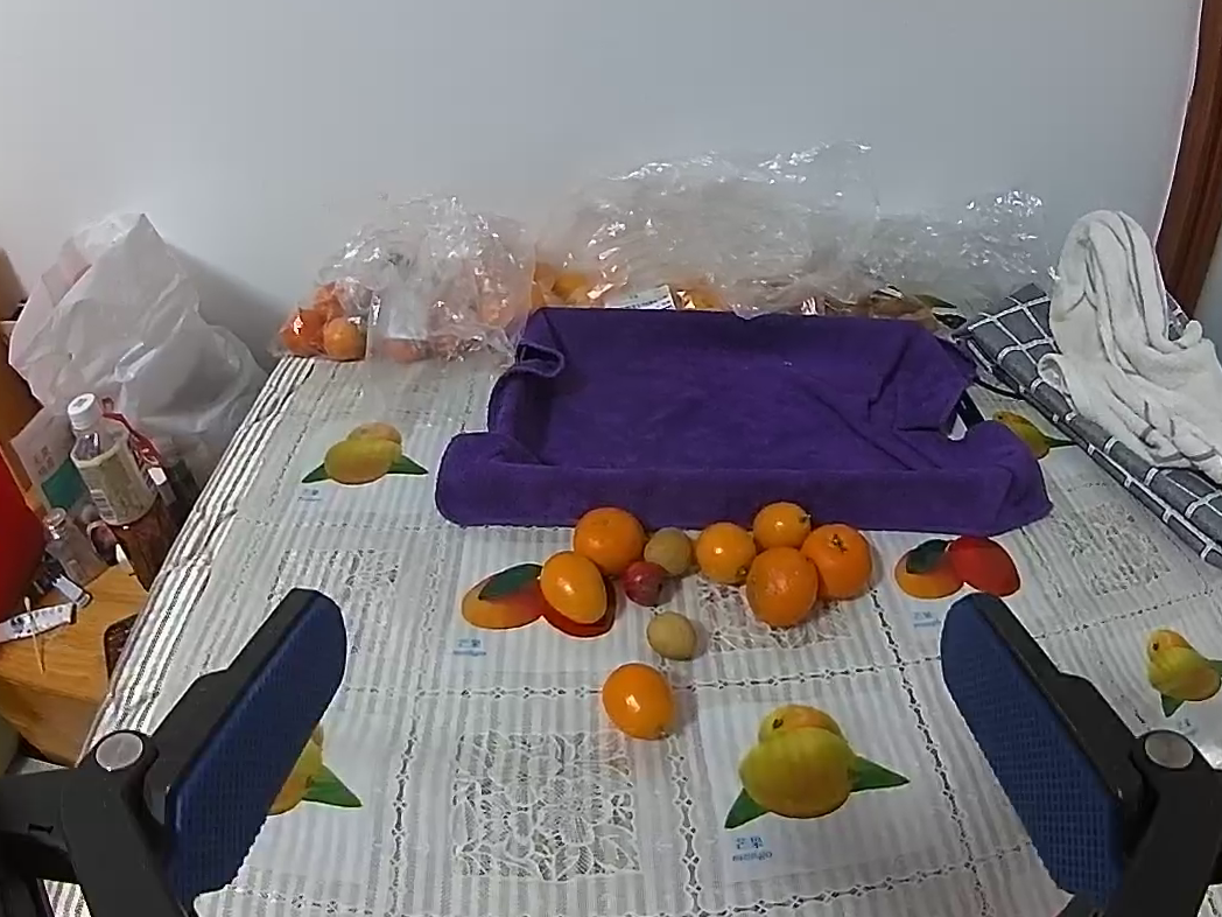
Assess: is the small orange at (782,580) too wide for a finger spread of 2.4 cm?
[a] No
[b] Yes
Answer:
b
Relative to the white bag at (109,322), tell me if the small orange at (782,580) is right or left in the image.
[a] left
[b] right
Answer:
b
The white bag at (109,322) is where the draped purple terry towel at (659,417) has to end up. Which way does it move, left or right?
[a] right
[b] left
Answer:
b
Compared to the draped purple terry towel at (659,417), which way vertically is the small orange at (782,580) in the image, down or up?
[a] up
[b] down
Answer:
b
